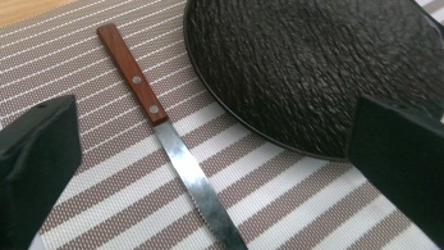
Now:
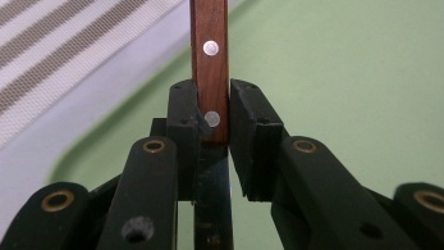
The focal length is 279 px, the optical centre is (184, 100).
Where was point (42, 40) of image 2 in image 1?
out of view
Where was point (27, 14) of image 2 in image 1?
[281, 229]
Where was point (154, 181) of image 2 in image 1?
on the gripper
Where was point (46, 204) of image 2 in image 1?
on the gripper
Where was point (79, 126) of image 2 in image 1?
out of view
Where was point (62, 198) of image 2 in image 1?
on the gripper
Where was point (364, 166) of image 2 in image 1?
out of view
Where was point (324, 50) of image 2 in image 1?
out of view
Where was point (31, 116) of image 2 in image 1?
out of view
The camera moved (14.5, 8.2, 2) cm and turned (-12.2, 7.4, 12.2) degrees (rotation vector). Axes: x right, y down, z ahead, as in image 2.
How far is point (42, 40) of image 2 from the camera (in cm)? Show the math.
In image 1: out of view, so can't triangulate
Estimated depth ≈ 16.6 cm
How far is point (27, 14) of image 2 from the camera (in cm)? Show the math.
In image 1: (281, 229)
Lens distortion: small
With the camera's turn undone = (281, 229) rotated by (12.2, -7.4, -12.2) degrees = (254, 142)
Parallax in x = 254 - 27 = 227 px
Pixels from centre = 254 - 184 = 70 px
Depth = (focal length · move right - pixels from centre · move ahead) / parallax = (279 · 14.5 - 70 · 2) / 227 = (4045.5 - 140) / 227 = 3905.5 / 227 = 17.2 cm
